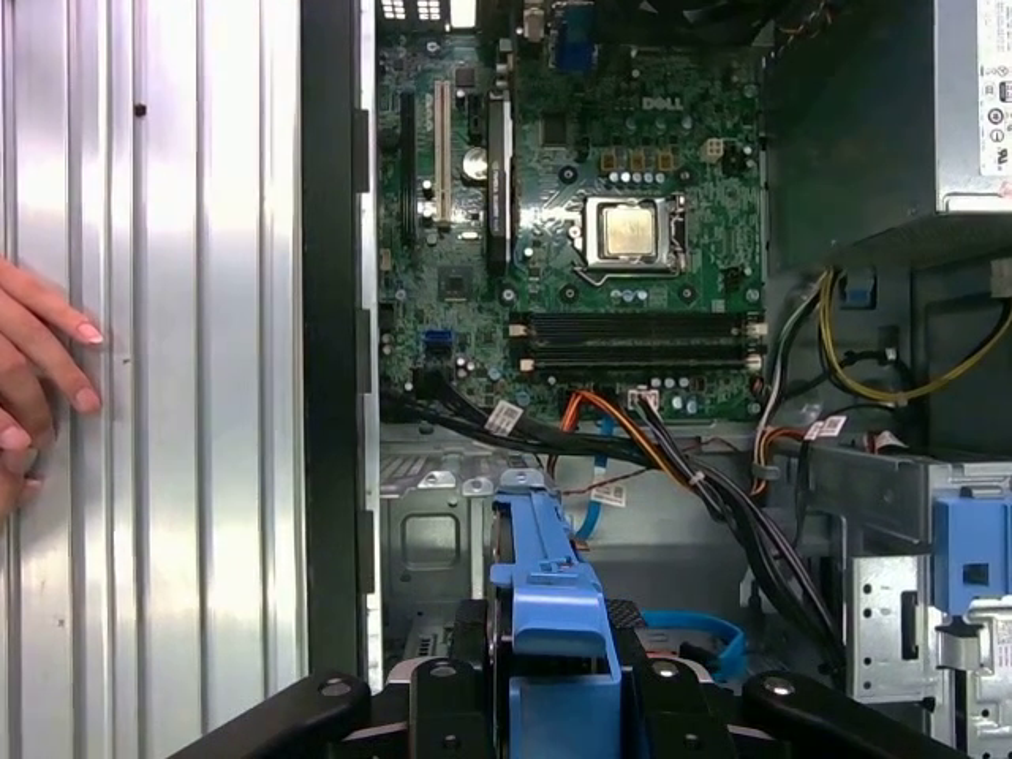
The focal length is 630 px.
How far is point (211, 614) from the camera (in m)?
0.40
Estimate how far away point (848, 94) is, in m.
0.32
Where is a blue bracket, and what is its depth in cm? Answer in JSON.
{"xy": [563, 718], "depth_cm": 10.7}
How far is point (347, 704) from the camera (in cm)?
9.9
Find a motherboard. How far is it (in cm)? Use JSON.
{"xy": [571, 230], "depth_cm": 39.4}
